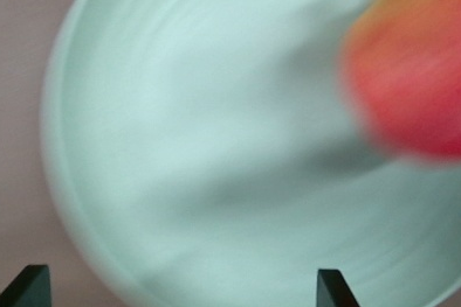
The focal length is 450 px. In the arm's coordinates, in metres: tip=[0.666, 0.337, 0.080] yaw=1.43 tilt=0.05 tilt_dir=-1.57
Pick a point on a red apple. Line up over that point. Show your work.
Red apple: pixel (455, 58)
Where the gripper would land: (202, 208)
Offset right in the image ~ 0.093 m
Offset up in the image ~ 0.078 m
Image right, in the arm's axes = (cos(yaw), sin(yaw)) = (cos(1.43), sin(1.43)) = (0.140, 0.990)
Image up, in the arm's axes = (-sin(yaw), cos(yaw)) = (-0.990, 0.140)
Move = offset right * image right + offset up * image up = 0.093 * (0.140, 0.990) + 0.078 * (-0.990, 0.140) = (-0.064, 0.103) m
New position = tip + move = (0.666, 0.337) + (-0.064, 0.103) = (0.602, 0.440) m
Distance to move = sqrt((-0.064)**2 + 0.103**2) = 0.121 m
Lined up to begin with (within 0.02 m)? 0.121 >= 0.02, so no
